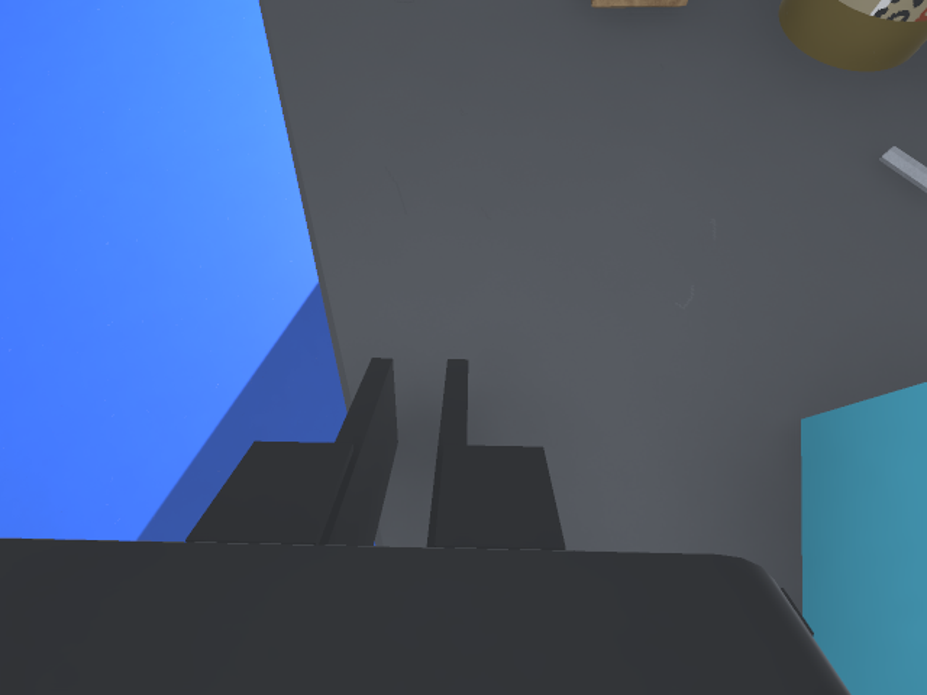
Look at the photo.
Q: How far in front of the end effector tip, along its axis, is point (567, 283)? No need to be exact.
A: 3 cm
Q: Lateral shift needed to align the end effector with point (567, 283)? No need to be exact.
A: right: 3 cm
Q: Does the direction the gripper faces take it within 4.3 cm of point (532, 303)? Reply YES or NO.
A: YES
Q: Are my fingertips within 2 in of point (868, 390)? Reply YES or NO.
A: NO
